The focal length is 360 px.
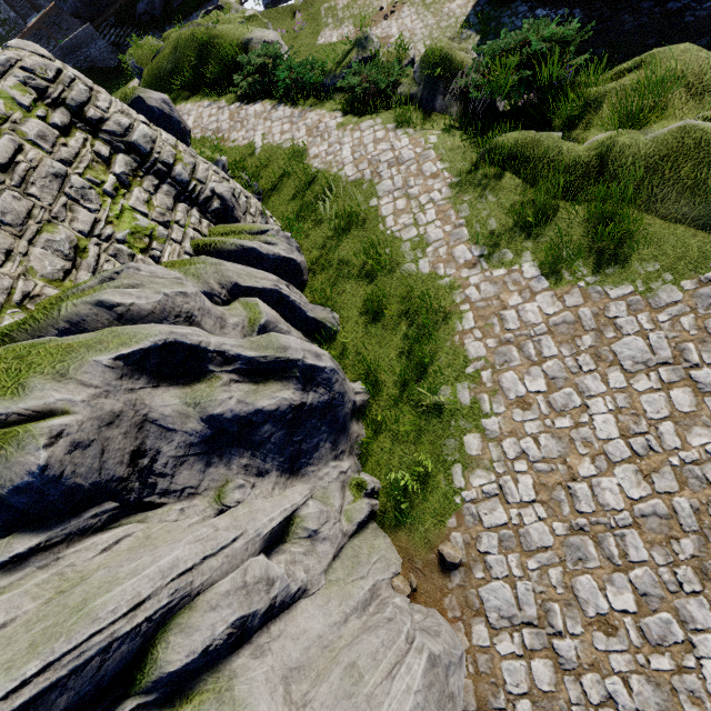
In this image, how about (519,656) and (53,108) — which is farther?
(53,108)

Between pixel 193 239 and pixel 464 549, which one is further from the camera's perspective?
pixel 193 239

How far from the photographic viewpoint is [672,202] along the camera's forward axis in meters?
5.57

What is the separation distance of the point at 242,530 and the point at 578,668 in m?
4.37

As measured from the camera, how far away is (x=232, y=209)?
303 inches

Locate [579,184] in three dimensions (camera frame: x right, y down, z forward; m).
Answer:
(3.98, -3.03, 6.32)

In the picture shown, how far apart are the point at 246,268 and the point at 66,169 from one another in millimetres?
2805

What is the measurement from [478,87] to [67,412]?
10.6 m

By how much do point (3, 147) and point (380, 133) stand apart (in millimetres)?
7792

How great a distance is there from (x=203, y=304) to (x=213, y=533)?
295 cm

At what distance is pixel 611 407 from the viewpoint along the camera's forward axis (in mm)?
4992

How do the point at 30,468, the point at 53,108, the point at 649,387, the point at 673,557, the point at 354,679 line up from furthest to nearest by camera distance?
1. the point at 53,108
2. the point at 649,387
3. the point at 673,557
4. the point at 354,679
5. the point at 30,468

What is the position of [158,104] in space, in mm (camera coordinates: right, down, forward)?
(-4093, -5200, 7379)

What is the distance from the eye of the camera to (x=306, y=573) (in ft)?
13.8

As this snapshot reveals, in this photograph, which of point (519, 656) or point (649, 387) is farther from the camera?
point (649, 387)

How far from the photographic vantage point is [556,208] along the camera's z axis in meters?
6.36

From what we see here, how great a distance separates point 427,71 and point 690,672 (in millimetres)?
12586

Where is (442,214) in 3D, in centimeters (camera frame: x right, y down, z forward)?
(183, -295, 745)

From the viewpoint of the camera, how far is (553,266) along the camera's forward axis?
19.7ft

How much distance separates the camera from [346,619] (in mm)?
4062

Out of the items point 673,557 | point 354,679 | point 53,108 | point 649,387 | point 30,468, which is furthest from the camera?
point 53,108

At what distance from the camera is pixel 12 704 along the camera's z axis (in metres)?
2.10

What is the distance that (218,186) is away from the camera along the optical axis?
7473mm
